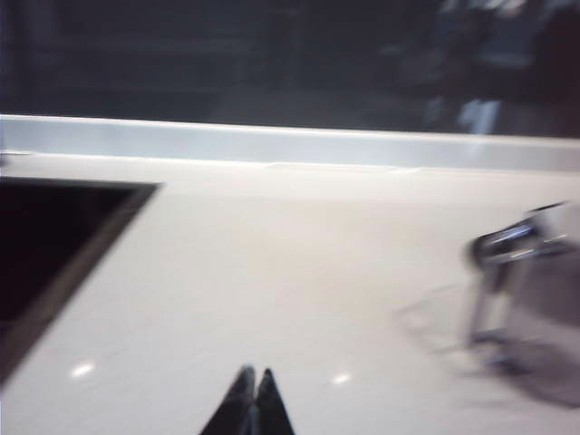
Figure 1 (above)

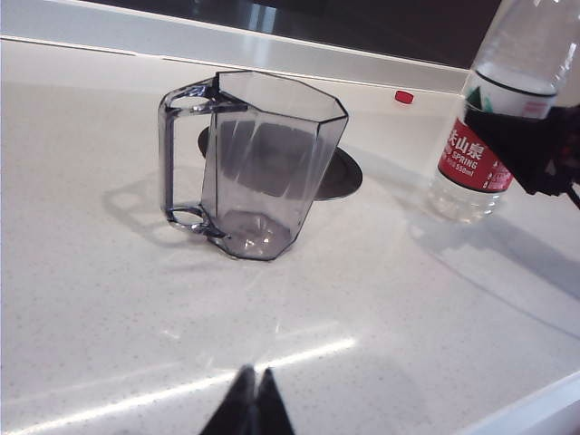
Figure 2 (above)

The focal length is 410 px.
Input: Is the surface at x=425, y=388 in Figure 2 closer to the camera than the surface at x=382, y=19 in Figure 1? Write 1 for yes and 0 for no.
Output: 1
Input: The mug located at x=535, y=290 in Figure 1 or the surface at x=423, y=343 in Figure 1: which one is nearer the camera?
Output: the mug located at x=535, y=290 in Figure 1
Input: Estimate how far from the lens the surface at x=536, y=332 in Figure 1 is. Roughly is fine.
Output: 25 cm
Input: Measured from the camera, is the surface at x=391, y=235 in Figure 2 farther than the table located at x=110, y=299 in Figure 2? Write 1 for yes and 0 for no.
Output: 1
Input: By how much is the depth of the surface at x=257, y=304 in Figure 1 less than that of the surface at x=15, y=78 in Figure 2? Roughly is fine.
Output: 9 cm
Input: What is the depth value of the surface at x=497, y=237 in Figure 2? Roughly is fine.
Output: 38 cm
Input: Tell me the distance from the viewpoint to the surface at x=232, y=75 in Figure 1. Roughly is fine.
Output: 61 cm
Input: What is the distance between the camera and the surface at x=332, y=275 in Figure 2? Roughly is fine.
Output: 28 cm
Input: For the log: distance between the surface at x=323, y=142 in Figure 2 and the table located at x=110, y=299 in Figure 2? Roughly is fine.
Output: 14 cm
